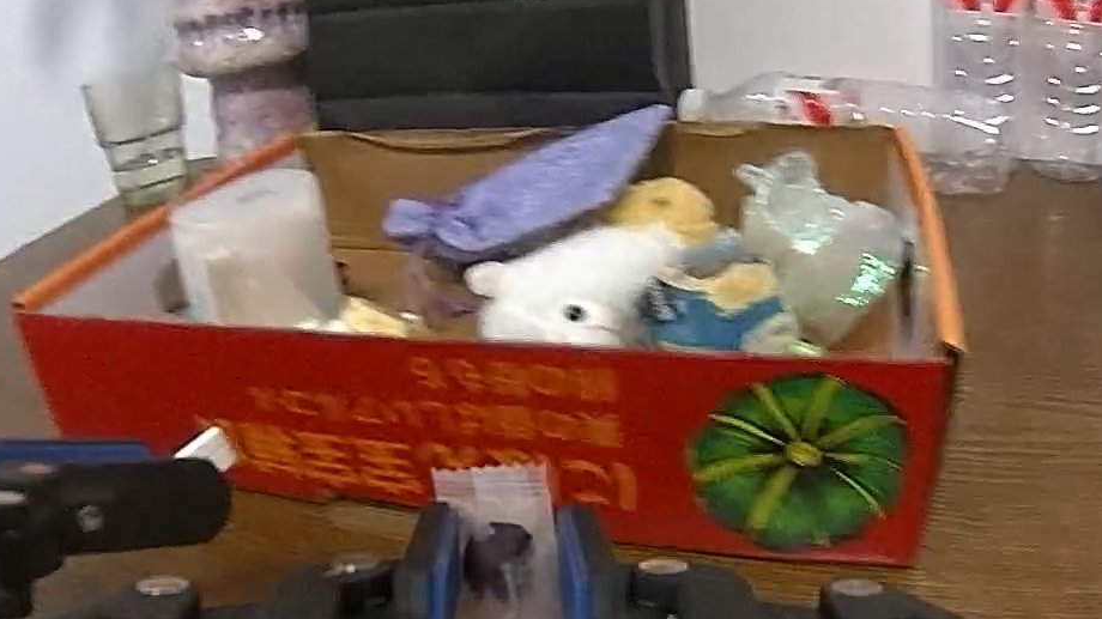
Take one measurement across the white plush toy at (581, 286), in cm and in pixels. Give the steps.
Real size ≈ 7.0 cm
Opposite edges: (467, 286), (647, 286)
Size in the image = 647 - 467 = 180 px
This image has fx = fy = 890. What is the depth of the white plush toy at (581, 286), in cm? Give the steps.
Distance from the camera = focal length · real size / size in the image = 890 · 7.0 / 180 = 34.6 cm
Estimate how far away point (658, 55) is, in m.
0.53
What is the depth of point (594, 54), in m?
0.55
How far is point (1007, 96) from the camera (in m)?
0.52
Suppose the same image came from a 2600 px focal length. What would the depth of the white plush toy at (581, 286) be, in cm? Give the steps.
Distance from the camera = focal length · real size / size in the image = 2600 · 7.0 / 180 = 101.1 cm
